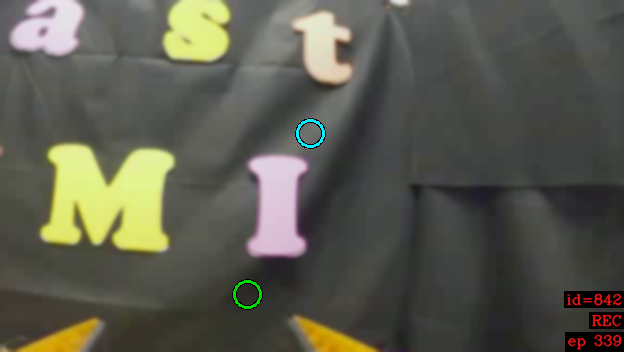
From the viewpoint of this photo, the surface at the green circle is 92.1 cm away.
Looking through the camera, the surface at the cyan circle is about 101.4 cm away.
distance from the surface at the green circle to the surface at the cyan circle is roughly 54.4 cm
